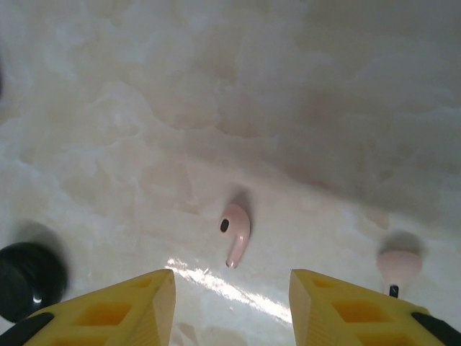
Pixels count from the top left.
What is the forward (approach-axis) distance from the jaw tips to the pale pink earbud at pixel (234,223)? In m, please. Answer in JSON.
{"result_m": 0.036}

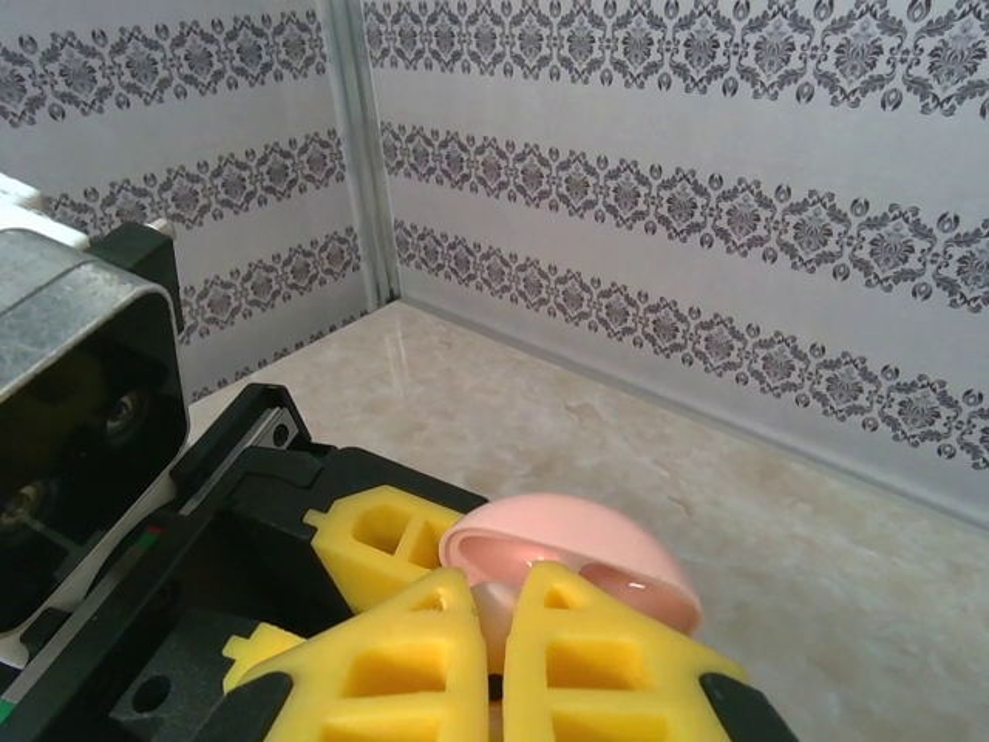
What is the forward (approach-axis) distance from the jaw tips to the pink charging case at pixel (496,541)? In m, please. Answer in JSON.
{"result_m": 0.017}

